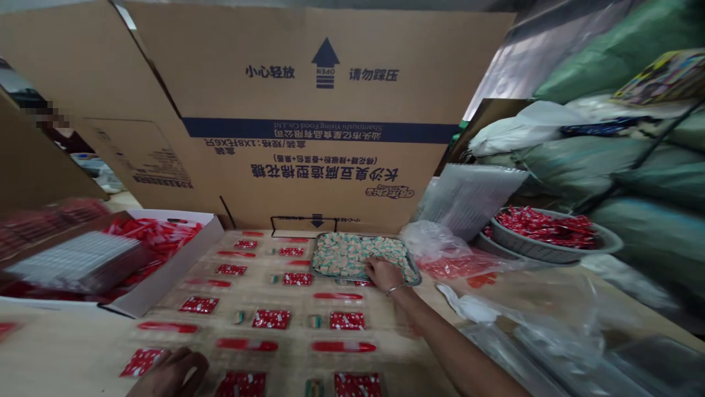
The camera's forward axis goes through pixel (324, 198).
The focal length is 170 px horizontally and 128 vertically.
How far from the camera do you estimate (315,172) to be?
1.614 feet

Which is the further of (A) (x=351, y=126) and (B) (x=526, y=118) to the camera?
(B) (x=526, y=118)

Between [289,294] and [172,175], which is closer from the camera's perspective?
[289,294]

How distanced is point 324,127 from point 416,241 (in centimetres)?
53.7

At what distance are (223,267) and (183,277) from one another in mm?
101

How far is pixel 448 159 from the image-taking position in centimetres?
145.6

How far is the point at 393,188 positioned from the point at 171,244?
2.383ft

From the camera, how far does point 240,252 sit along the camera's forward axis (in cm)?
57.4

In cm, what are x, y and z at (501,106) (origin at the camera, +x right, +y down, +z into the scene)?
(100.8, -69.9, 99.6)

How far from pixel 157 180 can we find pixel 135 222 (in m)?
0.254

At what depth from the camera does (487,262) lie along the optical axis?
0.446 meters

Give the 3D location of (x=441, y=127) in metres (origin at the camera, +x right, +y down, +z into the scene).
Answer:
(0.267, -0.221, 0.402)

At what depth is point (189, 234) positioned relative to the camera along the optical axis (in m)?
0.601

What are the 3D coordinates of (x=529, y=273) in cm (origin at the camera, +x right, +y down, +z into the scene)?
(54.6, 26.3, 46.7)

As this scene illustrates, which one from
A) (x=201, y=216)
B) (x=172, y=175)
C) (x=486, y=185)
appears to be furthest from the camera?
(x=201, y=216)

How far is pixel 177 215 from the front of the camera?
0.633 m

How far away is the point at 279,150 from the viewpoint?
0.449 m

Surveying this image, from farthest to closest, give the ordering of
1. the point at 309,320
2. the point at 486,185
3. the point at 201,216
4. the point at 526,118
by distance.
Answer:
the point at 526,118, the point at 201,216, the point at 486,185, the point at 309,320

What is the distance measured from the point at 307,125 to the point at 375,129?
15.8cm

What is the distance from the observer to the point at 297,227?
0.674 meters

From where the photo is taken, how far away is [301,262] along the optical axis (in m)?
0.544

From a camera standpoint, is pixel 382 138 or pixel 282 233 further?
pixel 282 233

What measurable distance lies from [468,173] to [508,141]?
907mm
